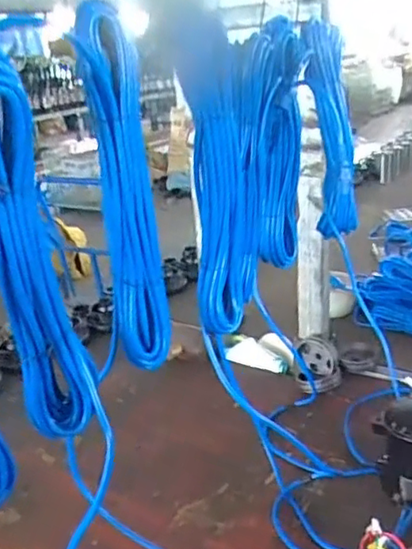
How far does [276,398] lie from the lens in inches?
50.95

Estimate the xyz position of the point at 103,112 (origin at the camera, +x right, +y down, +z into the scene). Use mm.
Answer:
(-91, -144, 542)

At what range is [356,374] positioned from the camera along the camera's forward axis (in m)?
1.23

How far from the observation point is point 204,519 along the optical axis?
88.7cm

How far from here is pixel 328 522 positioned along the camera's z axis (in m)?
0.86

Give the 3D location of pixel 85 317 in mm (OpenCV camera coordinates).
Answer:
(-333, 120, 1628)

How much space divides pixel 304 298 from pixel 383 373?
0.24 meters

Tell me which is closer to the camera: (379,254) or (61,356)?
(61,356)

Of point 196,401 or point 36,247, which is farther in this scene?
point 196,401

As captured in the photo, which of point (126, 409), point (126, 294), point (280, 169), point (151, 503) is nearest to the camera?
point (126, 294)

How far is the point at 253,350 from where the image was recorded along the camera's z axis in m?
1.34

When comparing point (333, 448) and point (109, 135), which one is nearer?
point (109, 135)

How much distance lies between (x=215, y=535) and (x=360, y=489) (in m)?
0.24

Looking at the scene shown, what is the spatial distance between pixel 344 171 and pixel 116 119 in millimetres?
384

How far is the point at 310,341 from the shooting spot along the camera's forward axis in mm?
1200

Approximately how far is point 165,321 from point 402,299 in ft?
3.12

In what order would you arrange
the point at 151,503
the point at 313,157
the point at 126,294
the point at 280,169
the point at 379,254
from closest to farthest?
the point at 126,294 → the point at 280,169 → the point at 151,503 → the point at 313,157 → the point at 379,254

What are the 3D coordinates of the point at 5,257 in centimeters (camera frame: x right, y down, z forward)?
(-16.8, -1.3, 50.0)

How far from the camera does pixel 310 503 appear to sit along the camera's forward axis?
898mm

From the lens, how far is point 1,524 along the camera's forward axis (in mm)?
978

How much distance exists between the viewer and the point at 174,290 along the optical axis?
5.973ft

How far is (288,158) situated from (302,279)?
1.193 ft

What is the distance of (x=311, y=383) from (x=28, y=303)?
72.5cm
